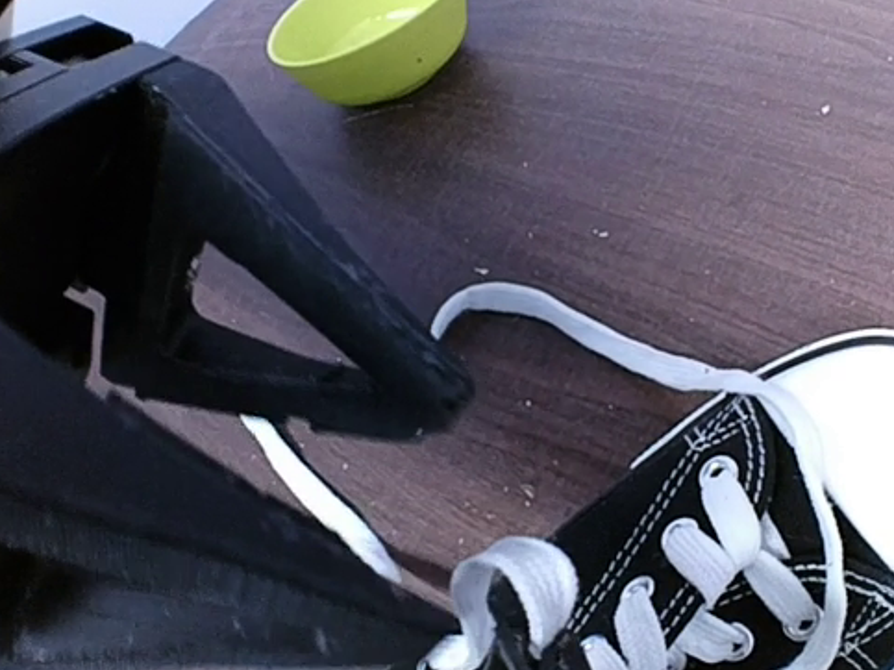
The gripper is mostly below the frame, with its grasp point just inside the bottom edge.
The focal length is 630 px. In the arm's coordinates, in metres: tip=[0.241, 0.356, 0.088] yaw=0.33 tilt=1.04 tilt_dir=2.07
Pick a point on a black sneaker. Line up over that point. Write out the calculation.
Black sneaker: pixel (748, 595)
Where the gripper would land: (618, 668)
Offset right in the image ~ 0.036 m
Offset up in the image ~ 0.012 m
Image right, in the arm's axes = (cos(yaw), sin(yaw)) = (cos(0.33), sin(0.33)) = (0.946, 0.324)
Image up, in the arm's axes = (-sin(yaw), cos(yaw)) = (-0.324, 0.946)
Move = offset right * image right + offset up * image up = 0.036 * (0.946, 0.324) + 0.012 * (-0.324, 0.946) = (0.030, 0.023) m
Target = tip + move = (0.241, 0.356) + (0.030, 0.023) = (0.271, 0.379) m
Distance to move = sqrt(0.030**2 + 0.023**2) = 0.038 m
Lined up already (within 0.02 m)? 0.038 >= 0.02, so no
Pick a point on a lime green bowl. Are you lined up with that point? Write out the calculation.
Lime green bowl: pixel (369, 17)
Where the gripper would land: (618, 668)
Offset right in the image ~ -0.112 m
Offset up in the image ~ 0.334 m
Image right, in the arm's axes = (cos(yaw), sin(yaw)) = (cos(0.33), sin(0.33)) = (0.946, 0.324)
Image up, in the arm's axes = (-sin(yaw), cos(yaw)) = (-0.324, 0.946)
Move = offset right * image right + offset up * image up = -0.112 * (0.946, 0.324) + 0.334 * (-0.324, 0.946) = (-0.214, 0.280) m
Target = tip + move = (0.241, 0.356) + (-0.214, 0.280) = (0.027, 0.636) m
Distance to move = sqrt((-0.214)**2 + 0.280**2) = 0.352 m
Lined up (within 0.02 m)? 0.352 >= 0.02, so no
